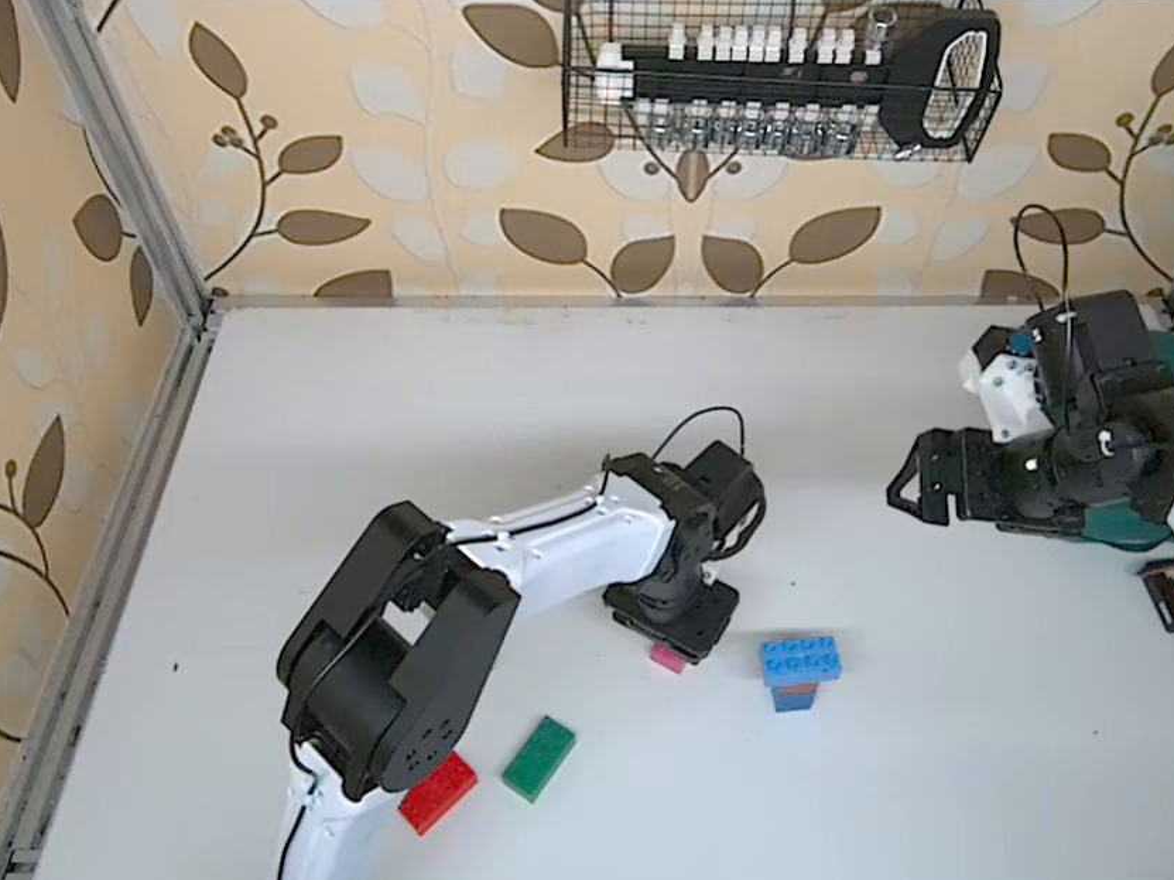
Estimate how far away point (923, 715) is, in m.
0.918
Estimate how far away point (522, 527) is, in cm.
60.7
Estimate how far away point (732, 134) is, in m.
0.903
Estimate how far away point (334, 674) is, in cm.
54.4
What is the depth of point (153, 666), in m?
0.954
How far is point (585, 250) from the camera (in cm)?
121.6
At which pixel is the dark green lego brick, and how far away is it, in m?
(543, 747), 0.878 m
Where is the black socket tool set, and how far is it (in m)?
(903, 78), 0.848 m
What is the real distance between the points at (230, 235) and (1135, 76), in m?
0.981
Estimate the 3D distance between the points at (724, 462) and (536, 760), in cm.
30.3
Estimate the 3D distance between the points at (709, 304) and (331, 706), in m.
0.815
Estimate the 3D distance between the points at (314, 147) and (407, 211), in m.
0.119
